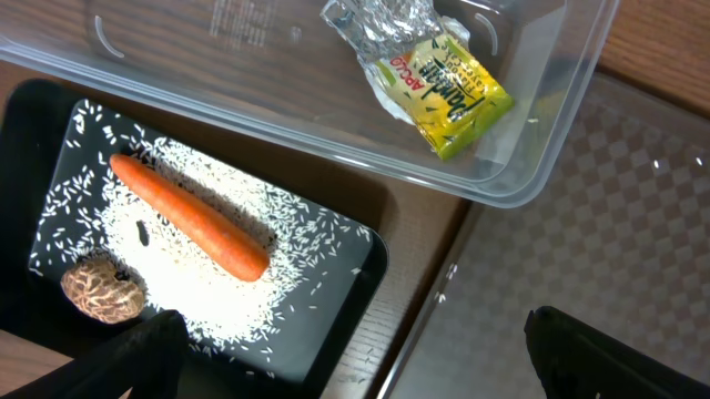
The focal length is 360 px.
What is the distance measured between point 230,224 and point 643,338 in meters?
0.348

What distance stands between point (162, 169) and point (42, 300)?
0.510 feet

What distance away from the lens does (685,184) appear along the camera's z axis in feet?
0.886

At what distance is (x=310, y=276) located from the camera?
0.291 meters

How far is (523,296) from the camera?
0.291 m

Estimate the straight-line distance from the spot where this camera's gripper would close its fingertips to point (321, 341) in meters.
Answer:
0.227

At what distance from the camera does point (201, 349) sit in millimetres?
306

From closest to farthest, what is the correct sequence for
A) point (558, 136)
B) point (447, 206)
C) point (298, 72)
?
point (558, 136) < point (298, 72) < point (447, 206)

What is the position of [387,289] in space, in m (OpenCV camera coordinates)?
(0.025, 0.074, 0.296)

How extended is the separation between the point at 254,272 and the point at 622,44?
12.28 inches

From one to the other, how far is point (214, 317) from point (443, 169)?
222 millimetres

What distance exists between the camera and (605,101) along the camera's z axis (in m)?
0.258

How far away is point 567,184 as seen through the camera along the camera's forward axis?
27.2 centimetres

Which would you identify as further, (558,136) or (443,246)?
(443,246)

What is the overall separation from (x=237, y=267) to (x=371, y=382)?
15.6cm

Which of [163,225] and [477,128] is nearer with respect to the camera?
[477,128]

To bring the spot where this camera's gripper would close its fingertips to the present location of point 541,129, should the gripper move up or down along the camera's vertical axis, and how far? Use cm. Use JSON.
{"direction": "up", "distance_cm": 7.0}

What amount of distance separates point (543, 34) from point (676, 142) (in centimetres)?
14.9

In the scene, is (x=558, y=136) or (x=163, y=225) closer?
(x=558, y=136)

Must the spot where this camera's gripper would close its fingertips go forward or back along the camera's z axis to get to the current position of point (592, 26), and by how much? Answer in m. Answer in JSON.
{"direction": "forward", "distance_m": 0.069}

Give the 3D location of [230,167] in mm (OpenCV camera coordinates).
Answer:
(-95, -24, 269)

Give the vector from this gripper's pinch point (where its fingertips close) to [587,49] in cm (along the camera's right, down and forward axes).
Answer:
(10.8, -10.4, 7.0)

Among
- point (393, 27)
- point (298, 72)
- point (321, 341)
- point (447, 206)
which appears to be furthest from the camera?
point (321, 341)

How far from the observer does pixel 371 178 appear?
278mm

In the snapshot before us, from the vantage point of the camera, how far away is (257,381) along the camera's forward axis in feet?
1.019

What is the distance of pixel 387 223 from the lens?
28.5 centimetres

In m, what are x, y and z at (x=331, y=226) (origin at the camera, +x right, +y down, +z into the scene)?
(-0.021, 0.021, 0.282)
